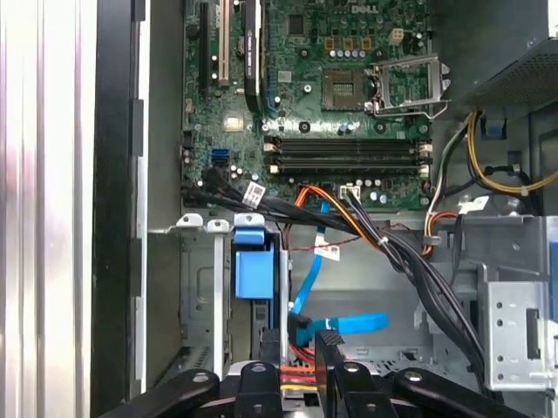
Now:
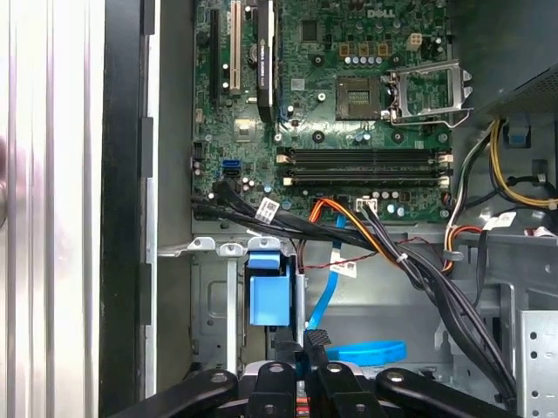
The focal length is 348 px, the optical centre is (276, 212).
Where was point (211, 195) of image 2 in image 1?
[200, 183]
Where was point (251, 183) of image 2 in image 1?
[239, 171]
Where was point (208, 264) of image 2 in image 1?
[197, 251]
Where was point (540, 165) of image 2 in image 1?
[516, 156]
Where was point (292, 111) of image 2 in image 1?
[279, 101]
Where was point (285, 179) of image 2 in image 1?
[272, 167]
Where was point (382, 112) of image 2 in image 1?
[365, 104]
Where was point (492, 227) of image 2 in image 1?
[467, 211]
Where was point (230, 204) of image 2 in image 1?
[219, 189]
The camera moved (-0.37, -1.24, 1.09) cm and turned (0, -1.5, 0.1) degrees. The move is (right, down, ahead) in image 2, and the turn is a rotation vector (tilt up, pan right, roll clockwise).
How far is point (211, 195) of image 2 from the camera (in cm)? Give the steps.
In image 1: (200, 183)
Lens distortion: small
With the camera's turn undone = (200, 183) rotated by (0, 1.5, -0.1) degrees = (209, 183)
Shift in y = 183 − 195 = -12 px
Pixels from centre = 183 − 212 = -29 px
Depth = (focal length × move down − pixels from centre × move ahead) / shift = (348 × (-1.24) − (-29) × 1.09) / (-12) = (-431.52 − (-31.61)) / (-12) = -399.91 / (-12) = 33.3 cm
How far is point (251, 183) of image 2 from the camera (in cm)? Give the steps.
In image 1: (239, 171)
Lens distortion: small
With the camera's turn undone = (239, 171) rotated by (0, 1.5, -0.1) degrees = (248, 171)
Shift in y = 171 − 183 = -12 px
Pixels from centre = 171 − 212 = -41 px
Depth = (focal length × move down − pixels from centre × move ahead) / shift = (348 × (-1.24) − (-41) × 1.09) / (-12) = (-431.52 − (-44.69)) / (-12) = -386.83 / (-12) = 32.2 cm
